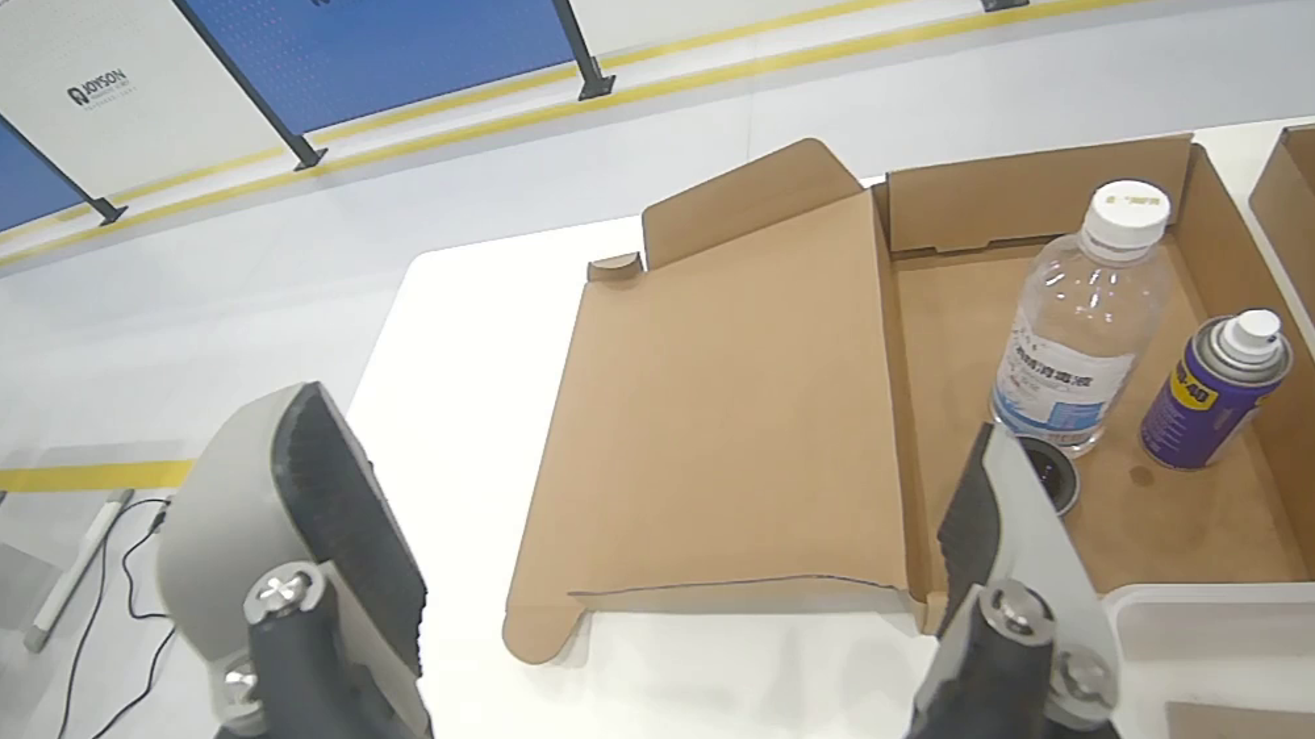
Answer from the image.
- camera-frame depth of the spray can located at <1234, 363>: 29 cm
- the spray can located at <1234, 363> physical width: 4 cm
